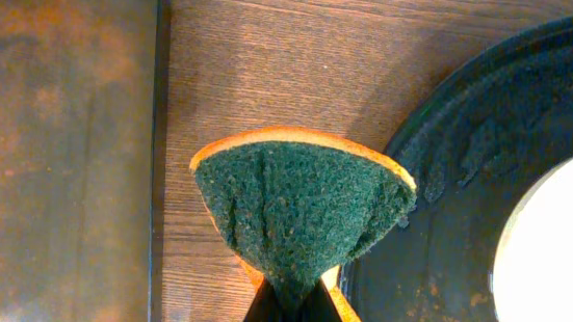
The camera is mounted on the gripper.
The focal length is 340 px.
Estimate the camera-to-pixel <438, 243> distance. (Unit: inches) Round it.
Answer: about 8 in
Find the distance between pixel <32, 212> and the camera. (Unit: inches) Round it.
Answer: about 8 in
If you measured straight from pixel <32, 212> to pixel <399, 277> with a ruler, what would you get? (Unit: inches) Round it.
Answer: about 9 in
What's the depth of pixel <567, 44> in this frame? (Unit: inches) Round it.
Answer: about 8 in
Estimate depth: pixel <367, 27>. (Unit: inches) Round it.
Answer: about 9 in
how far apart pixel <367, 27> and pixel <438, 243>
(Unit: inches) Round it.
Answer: about 6 in
